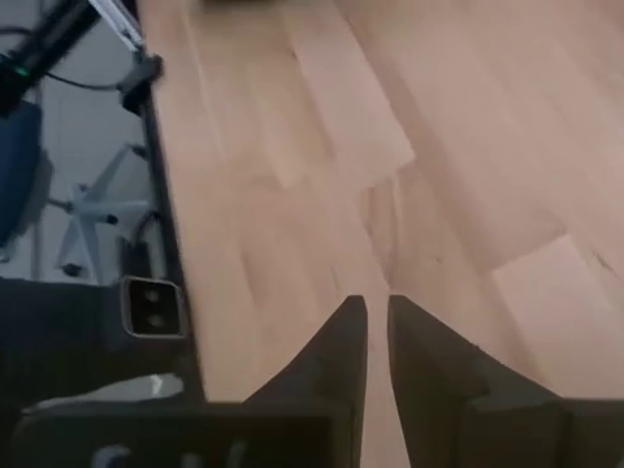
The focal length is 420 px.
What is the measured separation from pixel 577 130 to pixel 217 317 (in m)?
0.247

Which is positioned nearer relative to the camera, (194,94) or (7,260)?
(194,94)

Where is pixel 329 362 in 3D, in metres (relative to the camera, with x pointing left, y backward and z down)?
(-0.003, -0.069, 0.021)

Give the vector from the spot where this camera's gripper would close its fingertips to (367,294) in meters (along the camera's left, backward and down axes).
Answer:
(-0.014, -0.131, 0.015)

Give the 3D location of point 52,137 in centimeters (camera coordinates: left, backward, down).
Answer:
(141.9, -240.4, -53.2)

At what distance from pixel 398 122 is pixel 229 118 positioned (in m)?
0.152

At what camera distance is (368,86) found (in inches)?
10.85

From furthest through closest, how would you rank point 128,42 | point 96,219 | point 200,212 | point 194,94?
point 96,219 → point 128,42 → point 194,94 → point 200,212

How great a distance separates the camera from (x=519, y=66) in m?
0.222

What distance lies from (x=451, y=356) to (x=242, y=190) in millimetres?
264

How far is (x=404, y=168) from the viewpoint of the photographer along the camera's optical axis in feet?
0.804

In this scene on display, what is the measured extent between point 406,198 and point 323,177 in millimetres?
62

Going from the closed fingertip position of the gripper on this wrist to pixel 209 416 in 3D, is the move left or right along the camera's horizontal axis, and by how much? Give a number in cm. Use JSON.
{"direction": "left", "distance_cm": 2.7}

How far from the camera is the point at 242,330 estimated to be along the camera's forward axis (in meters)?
0.284

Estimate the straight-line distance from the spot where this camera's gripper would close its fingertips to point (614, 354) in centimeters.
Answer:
12.8

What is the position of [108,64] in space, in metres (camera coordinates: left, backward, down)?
(0.232, -0.497, -0.194)

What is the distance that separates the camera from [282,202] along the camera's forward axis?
0.292 m

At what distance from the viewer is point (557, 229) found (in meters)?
0.191

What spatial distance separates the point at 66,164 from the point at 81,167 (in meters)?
0.149

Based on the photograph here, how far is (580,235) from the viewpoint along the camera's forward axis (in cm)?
18.5

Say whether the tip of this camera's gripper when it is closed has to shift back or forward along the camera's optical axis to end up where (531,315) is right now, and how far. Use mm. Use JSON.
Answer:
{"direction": "forward", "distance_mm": 80}

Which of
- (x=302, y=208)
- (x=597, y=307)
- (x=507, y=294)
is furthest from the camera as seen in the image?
(x=302, y=208)

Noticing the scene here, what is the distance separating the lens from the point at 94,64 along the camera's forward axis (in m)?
0.519

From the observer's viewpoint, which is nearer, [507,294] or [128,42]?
[507,294]

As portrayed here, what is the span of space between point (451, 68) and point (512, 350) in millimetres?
163

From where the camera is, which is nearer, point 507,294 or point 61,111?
point 507,294

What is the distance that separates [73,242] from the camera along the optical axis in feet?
6.545
